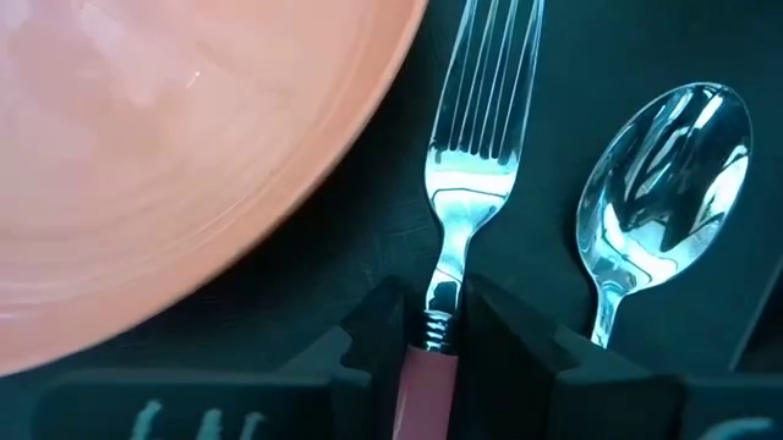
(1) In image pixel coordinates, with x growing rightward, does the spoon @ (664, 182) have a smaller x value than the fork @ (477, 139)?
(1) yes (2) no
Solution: 2
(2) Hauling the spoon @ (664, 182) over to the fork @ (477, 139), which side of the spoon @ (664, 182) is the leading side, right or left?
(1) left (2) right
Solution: 1
